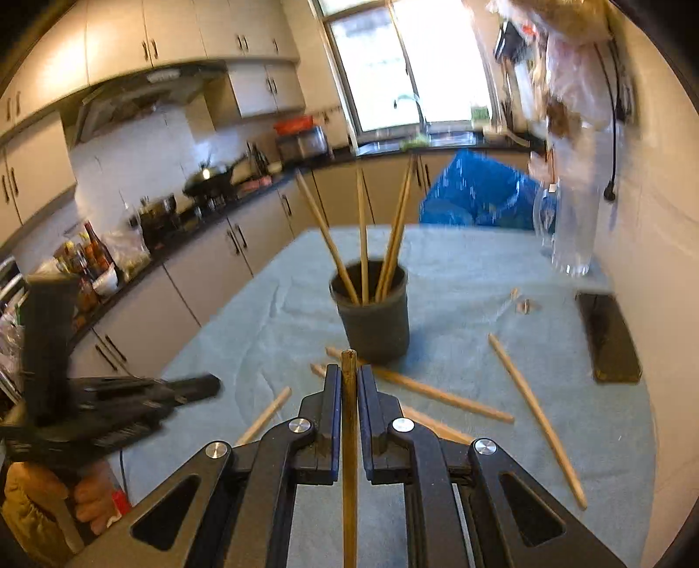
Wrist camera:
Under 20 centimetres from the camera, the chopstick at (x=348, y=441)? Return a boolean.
true

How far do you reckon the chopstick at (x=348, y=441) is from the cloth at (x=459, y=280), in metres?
About 0.352 metres apart.

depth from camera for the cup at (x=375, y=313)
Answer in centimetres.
I'd say 25.5 centimetres.

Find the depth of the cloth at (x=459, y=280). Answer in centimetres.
Somewhere near 39.3 centimetres.

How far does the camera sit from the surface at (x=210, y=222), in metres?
The depth is 1.052 metres.

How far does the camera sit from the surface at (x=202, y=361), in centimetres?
It's about 38.1 centimetres away.

